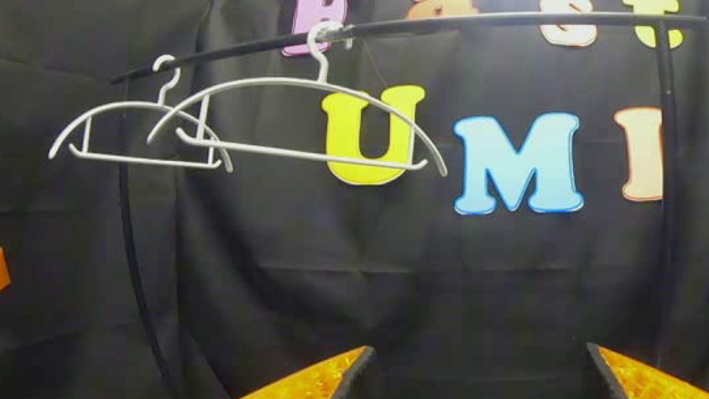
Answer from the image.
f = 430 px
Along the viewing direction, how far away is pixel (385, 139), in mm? 1158 millimeters
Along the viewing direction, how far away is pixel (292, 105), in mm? 1261 millimeters
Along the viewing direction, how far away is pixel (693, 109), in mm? 857 millimeters
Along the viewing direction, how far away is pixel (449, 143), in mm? 1098 millimeters
